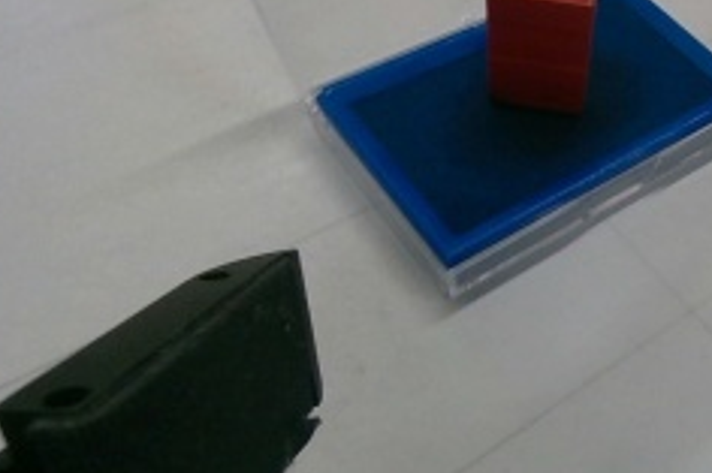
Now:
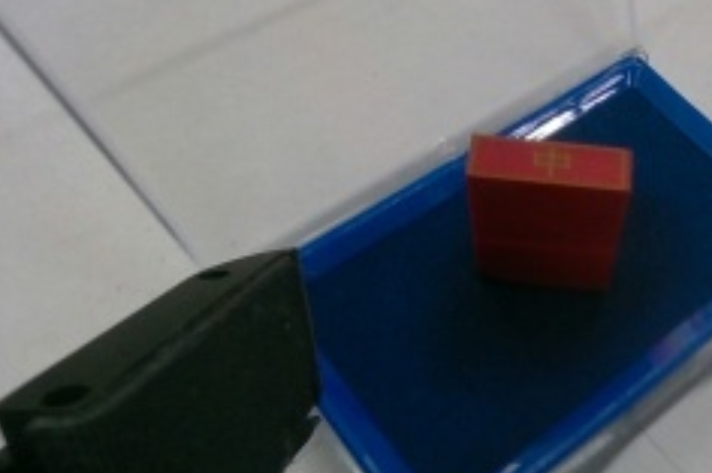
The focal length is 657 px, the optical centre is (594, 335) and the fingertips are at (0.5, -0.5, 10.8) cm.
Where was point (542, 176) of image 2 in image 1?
out of view
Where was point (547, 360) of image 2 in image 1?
[536, 153]
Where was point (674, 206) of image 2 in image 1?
[637, 67]
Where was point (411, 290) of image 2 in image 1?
[440, 105]
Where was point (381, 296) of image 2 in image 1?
[418, 107]
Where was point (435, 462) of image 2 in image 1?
[452, 207]
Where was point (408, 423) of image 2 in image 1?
[433, 182]
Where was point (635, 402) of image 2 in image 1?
[597, 184]
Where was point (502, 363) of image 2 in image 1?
[503, 152]
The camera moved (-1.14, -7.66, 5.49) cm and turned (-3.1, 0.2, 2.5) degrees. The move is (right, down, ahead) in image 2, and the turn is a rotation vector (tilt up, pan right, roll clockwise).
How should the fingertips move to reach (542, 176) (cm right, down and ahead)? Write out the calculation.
Same point in image 1: out of view, so can't triangulate
Depth by eye: about 13.6 cm
Right of the camera = (x - centre x) * depth / focal length = (542 - 594) * 13.6 / 657 = -1.1 cm
Down from the camera = (y - centre y) * depth / focal length = (176 - 335) * 13.6 / 657 = -3.3 cm
From the fingertips = (right, down, depth) - fingertips = (-1.1, -3.3, 13.6) - (0.5, -0.5, 10.8) = (-1.6, -2.8, 2.8) cm
Between the fingers? no
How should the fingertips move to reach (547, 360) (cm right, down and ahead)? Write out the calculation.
Same point in image 1: (536, 153)
Lens distortion: small
Corrected for the turn = (536, 153) rotated by (3.1, -0.2, -2.5) degrees = (524, 117)
Shift in y = 117 - 360 = -243 px
Pixels from centre = 117 - 335 = -218 px
Depth = (focal length * move down - pixels from centre * move ahead) / shift = (657 * (-7.66) - (-218) * 5.49) / (-243) = (-5032.62 - (-1196.82)) / (-243) = -3835.8 / (-243) = 15.8 cm
Right of the camera = (x - centre x) * depth / focal length = (547 - 594) * 15.8 / 657 = -1.1 cm
Down from the camera = (y - centre y) * depth / focal length = (360 - 335) * 15.8 / 657 = 0.6 cm
From the fingertips = (right, down, depth) - fingertips = (-1.1, 0.6, 15.8) - (0.5, -0.5, 10.8) = (-1.6, 1.1, 5.0) cm
Between the fingers? no
